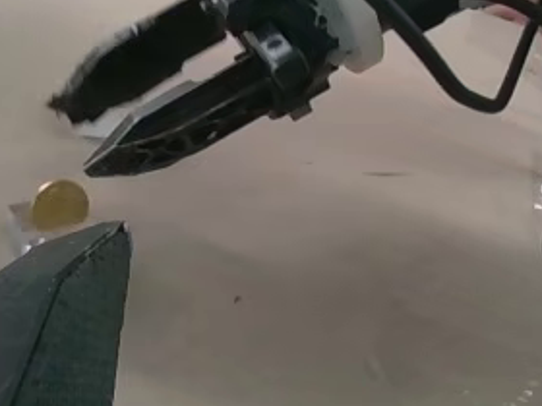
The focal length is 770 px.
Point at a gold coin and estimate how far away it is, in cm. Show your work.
Pixel: (60, 205)
Endpoints: (31, 205), (88, 205)
Apparent size = 88 - 31 = 57 px
Physical size: about 2.1 cm
Depth = focal length * physical size / apparent size = 770 * 2.1 / 57 = 28.4 cm
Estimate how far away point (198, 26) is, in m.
0.300
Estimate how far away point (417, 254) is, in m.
0.361
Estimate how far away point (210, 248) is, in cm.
33.4
